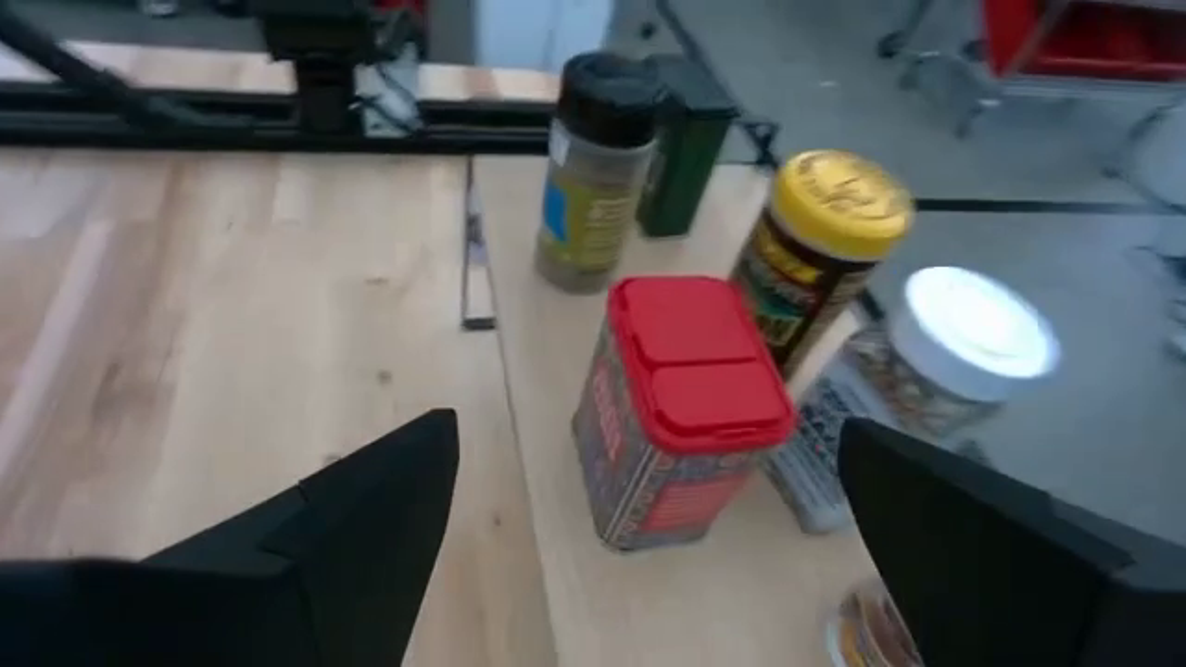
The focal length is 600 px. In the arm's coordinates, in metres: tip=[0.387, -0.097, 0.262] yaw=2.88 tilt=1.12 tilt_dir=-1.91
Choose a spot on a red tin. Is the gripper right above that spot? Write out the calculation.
Red tin: at (682, 408)
Going straight down, the gripper lands at: (567, 647)
Gap right in the image ≈ 0.021 m
Gap up in the image ≈ 0.041 m
Image right, in the arm's axes = (cos(yaw), sin(yaw)) = (cos(2.88), sin(2.88)) = (-0.966, 0.259)
Image up, in the arm's axes = (-sin(yaw), cos(yaw)) = (-0.259, -0.966)
Move = gap right * image right + gap up * image up = 0.021 * (-0.966, 0.259) + 0.041 * (-0.259, -0.966) = (-0.031, -0.034) m
Target = tip + move = (0.387, -0.097) + (-0.031, -0.034) = (0.356, -0.131) m
Length of the move = sqrt((-0.031)^2 + (-0.034)^2) = 0.046 m
Lined up (within 0.02 m)? 0.046 >= 0.02, so no
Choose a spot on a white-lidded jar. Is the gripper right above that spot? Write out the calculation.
White-lidded jar: at (927, 371)
Going straight down, the gripper lands at: (567, 647)
Gap right in the image ≈ 0.093 m
Gap up in the image ≈ 0.053 m
Image right, in the arm's axes = (cos(yaw), sin(yaw)) = (cos(2.88), sin(2.88)) = (-0.966, 0.259)
Image up, in the arm's axes = (-sin(yaw), cos(yaw)) = (-0.259, -0.966)
Move = gap right * image right + gap up * image up = 0.093 * (-0.966, 0.259) + 0.053 * (-0.259, -0.966) = (-0.104, -0.027) m
Target = tip + move = (0.387, -0.097) + (-0.104, -0.027) = (0.283, -0.124) m
Length of the move = sqrt((-0.104)^2 + (-0.027)^2) = 0.107 m
Lined up (within 0.02 m)? 0.107 >= 0.02, so no
